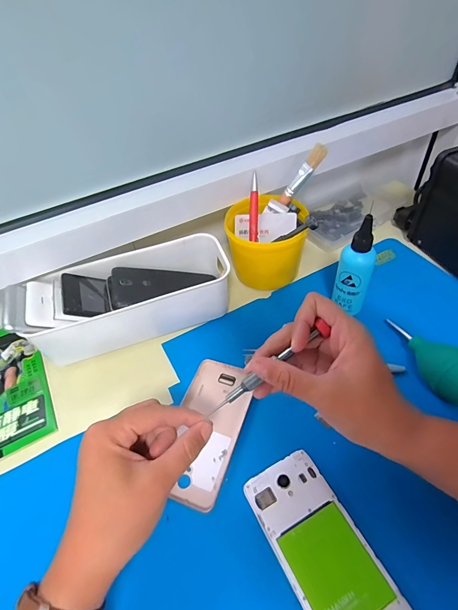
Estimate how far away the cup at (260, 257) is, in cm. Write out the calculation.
Edges: (266, 194), (266, 291)
Physical span ≈ 13.4 cm
Span in the image = 291 - 194 = 97 px
Focal length ≈ 340 px
Distance from the camera = focal length * physical span / span in the image = 340 * 13.4 / 97 = 47.0 cm
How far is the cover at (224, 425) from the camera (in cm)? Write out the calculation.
Edges: (230, 365), (182, 503)
Physical span ≈ 15.4 cm
Span in the image = sqrt((230 - 182)^2 + (503 - 365)^2) = 146 px
Distance from the camera = focal length * physical span / span in the image = 340 * 15.4 / 146 = 35.9 cm
